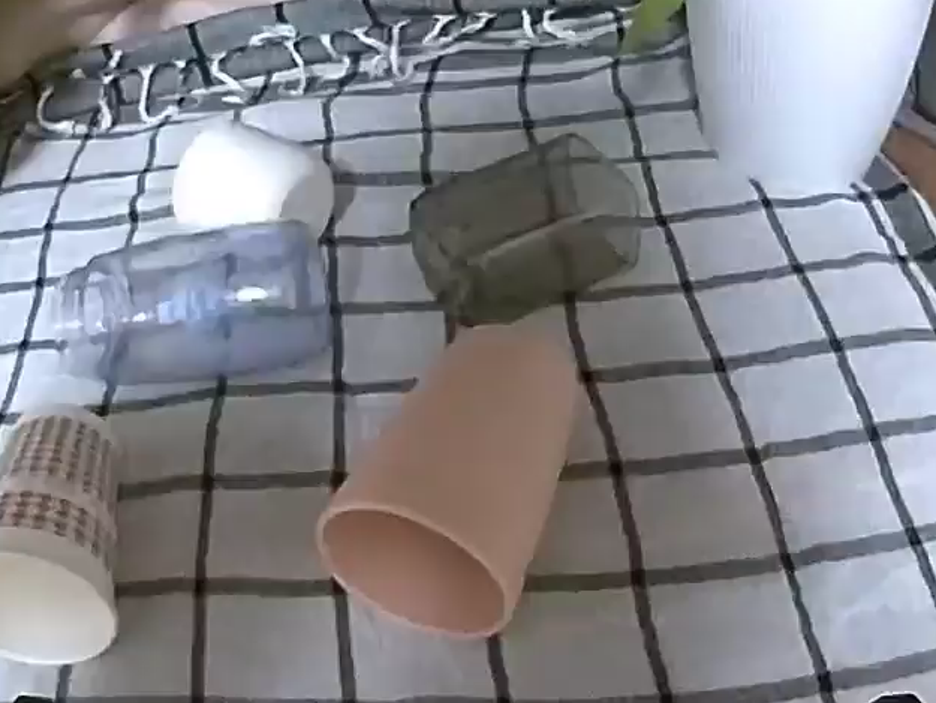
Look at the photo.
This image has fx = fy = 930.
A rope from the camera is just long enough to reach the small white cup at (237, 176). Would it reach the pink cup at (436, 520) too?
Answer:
yes
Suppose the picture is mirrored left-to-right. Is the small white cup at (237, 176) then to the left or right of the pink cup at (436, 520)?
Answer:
right
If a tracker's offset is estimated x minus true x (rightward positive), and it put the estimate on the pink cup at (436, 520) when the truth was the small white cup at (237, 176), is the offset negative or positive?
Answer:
positive
